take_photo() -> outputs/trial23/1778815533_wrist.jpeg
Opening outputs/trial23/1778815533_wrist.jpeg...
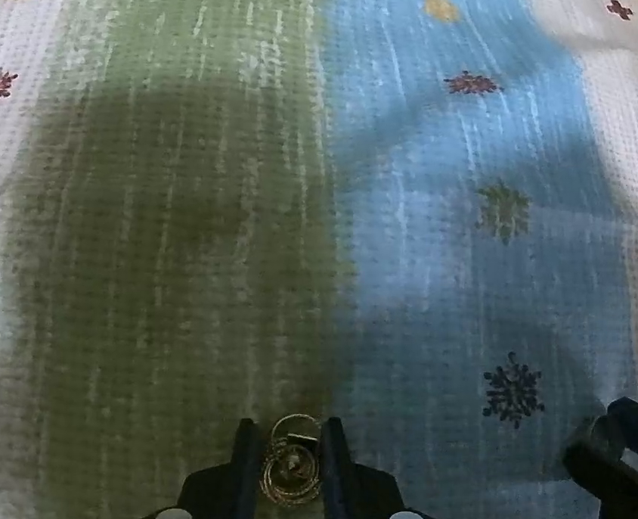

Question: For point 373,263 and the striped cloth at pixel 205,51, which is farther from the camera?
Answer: The striped cloth at pixel 205,51.

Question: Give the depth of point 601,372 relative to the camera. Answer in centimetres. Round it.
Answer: 14 cm.

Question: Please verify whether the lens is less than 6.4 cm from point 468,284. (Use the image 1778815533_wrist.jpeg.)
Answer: No.

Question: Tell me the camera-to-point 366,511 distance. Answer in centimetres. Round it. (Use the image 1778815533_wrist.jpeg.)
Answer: 8 cm.

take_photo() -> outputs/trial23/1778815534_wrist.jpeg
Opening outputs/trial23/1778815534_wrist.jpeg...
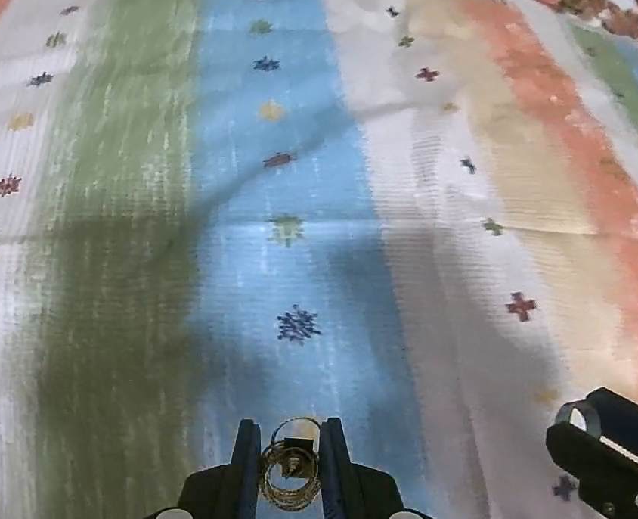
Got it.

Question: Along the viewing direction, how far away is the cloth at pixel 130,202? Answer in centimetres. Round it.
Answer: 27 cm.

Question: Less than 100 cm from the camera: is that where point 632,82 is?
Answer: Yes.

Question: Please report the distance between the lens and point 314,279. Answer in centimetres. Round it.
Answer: 26 cm.

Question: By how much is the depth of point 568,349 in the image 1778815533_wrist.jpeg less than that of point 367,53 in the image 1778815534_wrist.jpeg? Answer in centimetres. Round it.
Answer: 26 cm.

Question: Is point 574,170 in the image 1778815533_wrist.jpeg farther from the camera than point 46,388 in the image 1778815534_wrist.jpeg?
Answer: No.

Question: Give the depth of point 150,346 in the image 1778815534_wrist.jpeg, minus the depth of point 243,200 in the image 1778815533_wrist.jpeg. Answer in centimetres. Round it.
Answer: 9 cm.

